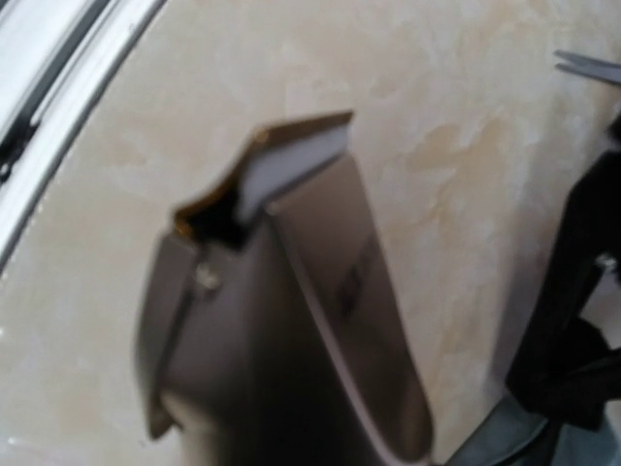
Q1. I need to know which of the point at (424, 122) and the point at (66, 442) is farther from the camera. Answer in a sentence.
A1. Comparing how far the point at (424, 122) and the point at (66, 442) are from the camera, the farther is the point at (424, 122).

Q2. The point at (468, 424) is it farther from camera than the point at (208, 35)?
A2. Yes.

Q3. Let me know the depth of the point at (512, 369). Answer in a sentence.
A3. The camera is separated from the point at (512, 369) by 162mm.

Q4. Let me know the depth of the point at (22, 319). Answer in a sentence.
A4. The distance from the camera to the point at (22, 319) is 135mm.

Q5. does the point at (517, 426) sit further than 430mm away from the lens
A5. No.

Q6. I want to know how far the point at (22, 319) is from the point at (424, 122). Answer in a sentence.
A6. Taking depth into account, the point at (22, 319) and the point at (424, 122) are 152mm apart.

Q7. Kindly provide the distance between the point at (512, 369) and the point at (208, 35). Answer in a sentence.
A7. The straight-line distance between the point at (512, 369) and the point at (208, 35) is 154mm.

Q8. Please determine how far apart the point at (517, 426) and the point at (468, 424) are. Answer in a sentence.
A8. As the crow flies, the point at (517, 426) to the point at (468, 424) is 19mm.

